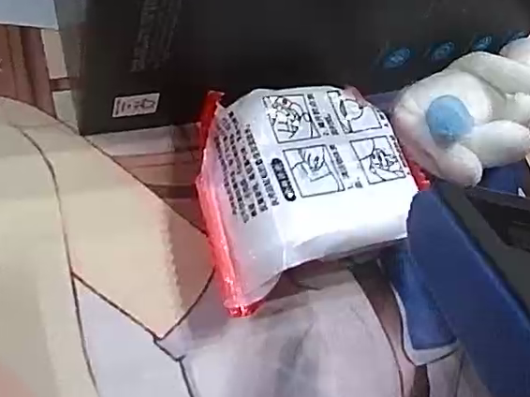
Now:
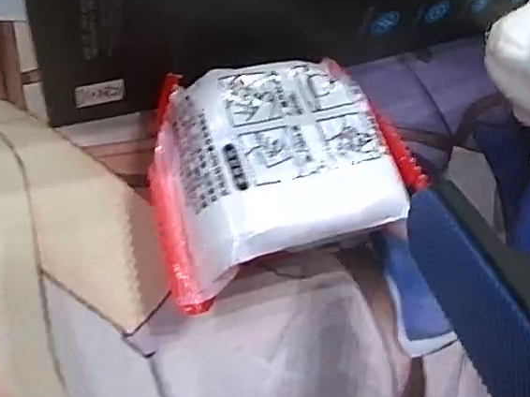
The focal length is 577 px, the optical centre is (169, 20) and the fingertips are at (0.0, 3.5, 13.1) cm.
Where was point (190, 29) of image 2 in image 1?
[229, 50]
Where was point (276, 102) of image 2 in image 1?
[314, 122]
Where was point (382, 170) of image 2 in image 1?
[407, 189]
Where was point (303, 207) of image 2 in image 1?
[341, 219]
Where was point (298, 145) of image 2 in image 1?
[336, 162]
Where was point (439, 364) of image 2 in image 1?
[441, 372]
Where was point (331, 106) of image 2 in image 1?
[362, 129]
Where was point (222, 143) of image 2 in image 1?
[269, 157]
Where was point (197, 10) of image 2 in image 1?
[237, 33]
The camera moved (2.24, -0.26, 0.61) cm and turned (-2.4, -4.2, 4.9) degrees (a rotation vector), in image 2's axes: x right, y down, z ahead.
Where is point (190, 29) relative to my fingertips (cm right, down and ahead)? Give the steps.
Match in image 1: (229, 50)
Lens distortion: small
Corrected for the turn = (229, 50) rotated by (2.4, 4.2, -4.9) degrees = (273, 19)
Shift in x = 273 - 190 = 83 px
Pixels from centre = 273 - 169 = 104 px
Depth = (focal length * move right - pixels from centre * move ahead) / shift = (577 * 2.24 - 104 * 0.61) / 83 = (1292.48 - 63.44) / 83 = 1229.04 / 83 = 14.8 cm
Right of the camera = (x - centre x) * depth / focal length = (190 - 169) * 14.8 / 577 = 0.5 cm
Down from the camera = (y - centre y) * depth / focal length = (29 - 20) * 14.8 / 577 = 0.2 cm
From the fingertips = (right, down, depth) - fingertips = (0.5, 0.2, 14.8) - (0.0, 3.5, 13.1) = (0.5, -3.3, 1.7) cm
Between the fingers? no
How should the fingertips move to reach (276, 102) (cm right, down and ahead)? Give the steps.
Match in image 1: (314, 122)
Lens distortion: small
Corrected for the turn = (314, 122) rotated by (2.4, 4.2, -4.9) degrees = (366, 84)
Shift in x = 366 - 276 = 90 px
Pixels from centre = 366 - 169 = 197 px
Depth = (focal length * move right - pixels from centre * move ahead) / shift = (577 * 2.24 - 197 * 0.61) / 90 = (1292.48 - 120.17) / 90 = 1172.31 / 90 = 13.0 cm
Right of the camera = (x - centre x) * depth / focal length = (276 - 169) * 13.0 / 577 = 2.4 cm
Down from the camera = (y - centre y) * depth / focal length = (102 - 20) * 13.0 / 577 = 1.8 cm
From the fingertips = (right, down, depth) - fingertips = (2.4, 1.8, 13.0) - (0.0, 3.5, 13.1) = (2.4, -1.7, -0.1) cm
Between the fingers? maybe
